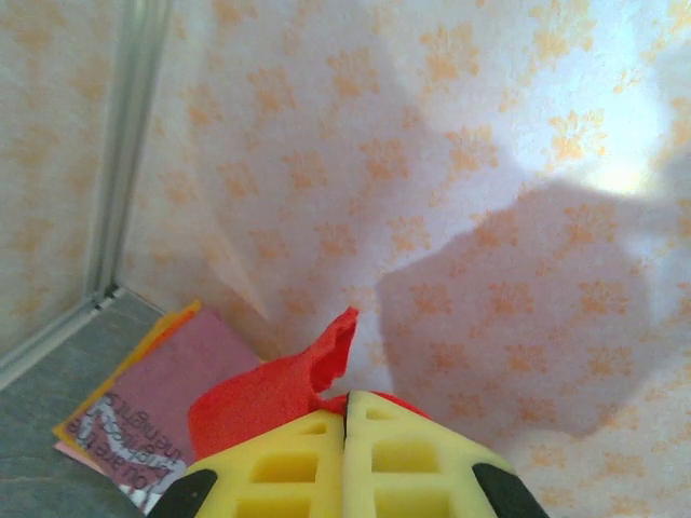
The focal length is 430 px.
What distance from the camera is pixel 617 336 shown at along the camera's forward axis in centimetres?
48.4

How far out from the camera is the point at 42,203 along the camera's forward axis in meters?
0.479

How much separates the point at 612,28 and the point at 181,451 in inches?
23.44

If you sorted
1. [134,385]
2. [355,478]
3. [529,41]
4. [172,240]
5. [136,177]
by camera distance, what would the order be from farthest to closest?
[172,240]
[136,177]
[134,385]
[529,41]
[355,478]

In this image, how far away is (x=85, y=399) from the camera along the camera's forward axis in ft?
1.771

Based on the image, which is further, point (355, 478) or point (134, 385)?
point (134, 385)

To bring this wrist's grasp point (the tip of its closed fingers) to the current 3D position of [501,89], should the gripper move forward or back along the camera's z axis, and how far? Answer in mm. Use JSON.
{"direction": "forward", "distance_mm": 298}

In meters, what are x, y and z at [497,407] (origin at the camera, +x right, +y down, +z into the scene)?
(0.220, 0.207, 0.593)

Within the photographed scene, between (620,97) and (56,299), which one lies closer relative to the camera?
(620,97)

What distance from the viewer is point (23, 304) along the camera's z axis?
1.820 ft

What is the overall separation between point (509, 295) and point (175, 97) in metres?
0.457

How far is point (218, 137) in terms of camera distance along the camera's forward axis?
507mm

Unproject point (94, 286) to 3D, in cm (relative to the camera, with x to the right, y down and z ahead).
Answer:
(-39.0, 4.2, 66.9)

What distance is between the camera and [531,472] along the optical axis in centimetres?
63.6

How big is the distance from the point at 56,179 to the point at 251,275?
0.259m

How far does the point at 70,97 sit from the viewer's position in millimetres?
427

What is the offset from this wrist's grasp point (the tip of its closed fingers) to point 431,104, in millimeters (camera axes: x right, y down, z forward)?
(89, -188, 323)

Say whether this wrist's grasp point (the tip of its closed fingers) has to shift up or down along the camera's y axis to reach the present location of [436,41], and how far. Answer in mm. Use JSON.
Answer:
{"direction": "up", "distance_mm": 235}

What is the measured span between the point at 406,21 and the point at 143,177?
0.393 metres

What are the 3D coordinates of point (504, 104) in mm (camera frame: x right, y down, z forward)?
(155, -147, 397)

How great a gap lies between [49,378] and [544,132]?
64.4 cm

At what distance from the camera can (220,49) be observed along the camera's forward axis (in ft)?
1.478

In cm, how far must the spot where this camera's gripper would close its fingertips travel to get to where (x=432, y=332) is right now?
48.7

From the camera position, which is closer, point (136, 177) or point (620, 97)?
point (620, 97)

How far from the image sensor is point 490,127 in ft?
1.350

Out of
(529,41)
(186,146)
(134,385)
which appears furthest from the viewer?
(186,146)

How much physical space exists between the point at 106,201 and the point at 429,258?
0.434m
